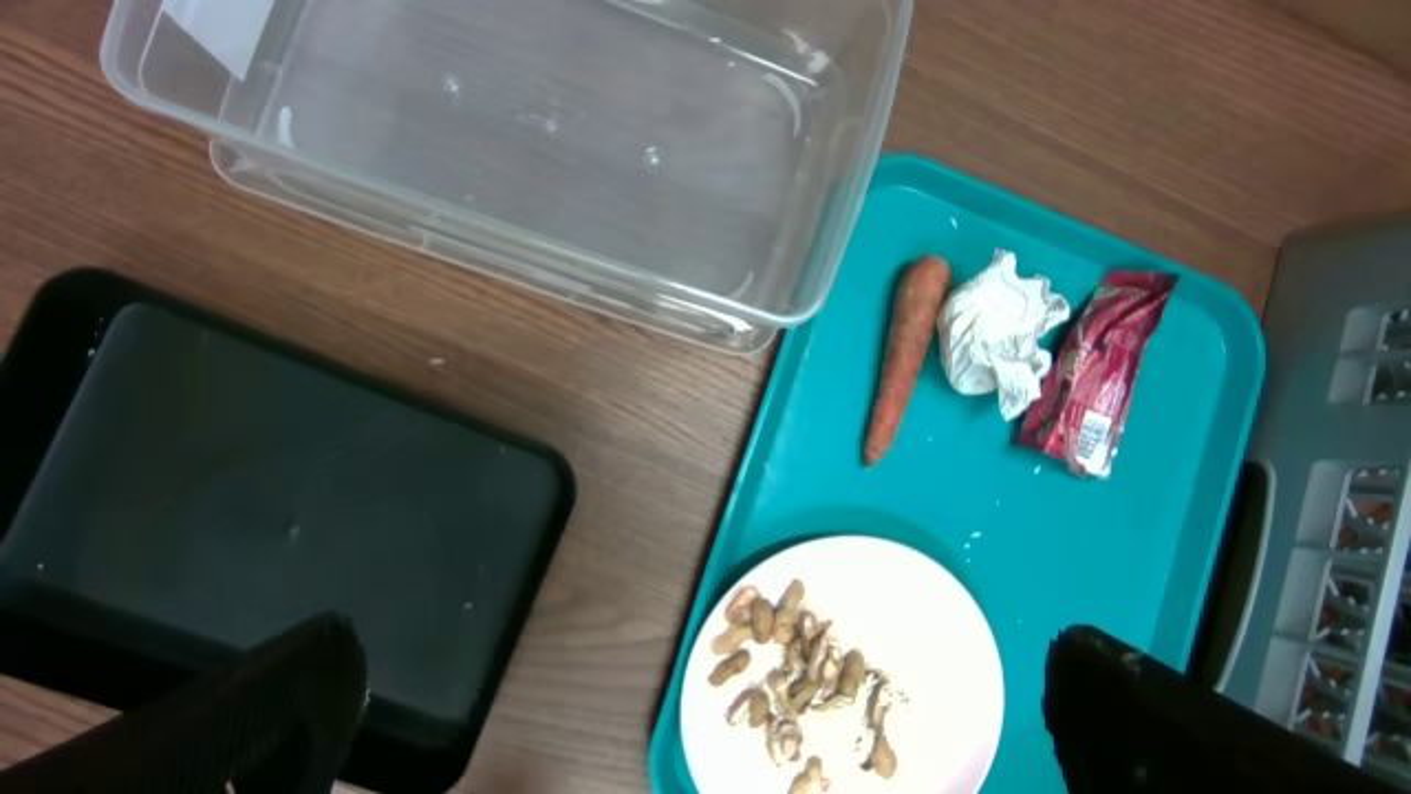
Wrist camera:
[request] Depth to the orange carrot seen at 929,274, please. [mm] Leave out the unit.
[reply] 409
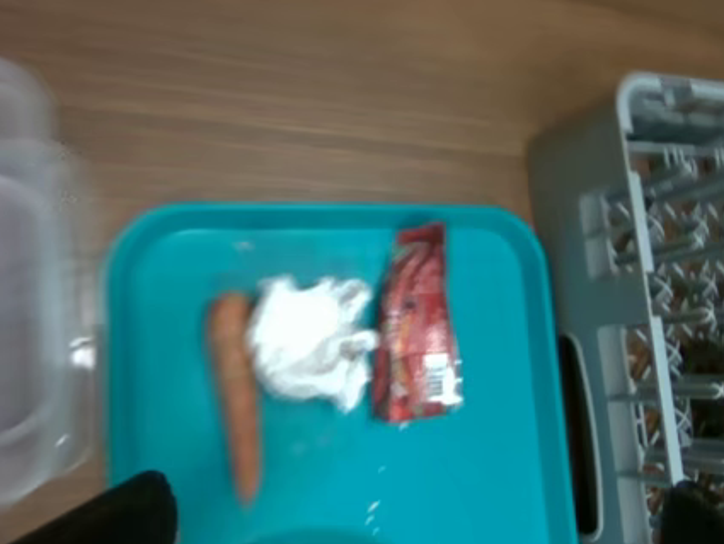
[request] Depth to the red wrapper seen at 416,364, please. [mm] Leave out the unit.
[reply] 371
